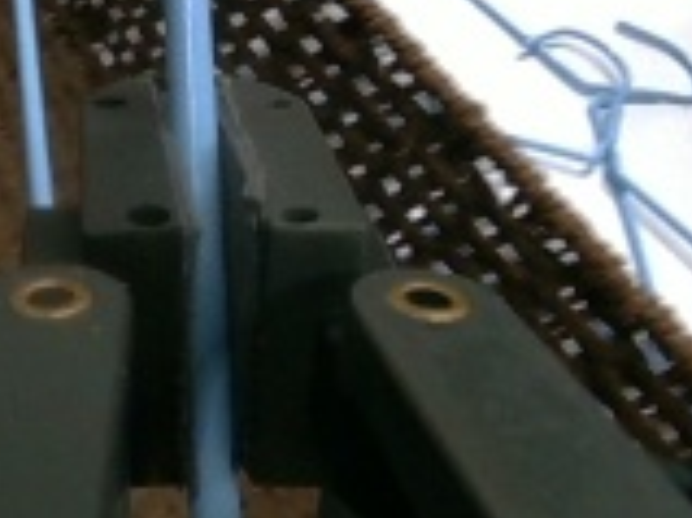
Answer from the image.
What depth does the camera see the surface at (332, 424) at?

About 9 cm.

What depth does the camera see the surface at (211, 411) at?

About 10 cm.

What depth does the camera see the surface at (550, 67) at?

About 52 cm.

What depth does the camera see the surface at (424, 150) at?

About 26 cm.

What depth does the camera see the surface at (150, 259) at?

About 9 cm.

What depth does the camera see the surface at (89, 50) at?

About 36 cm.

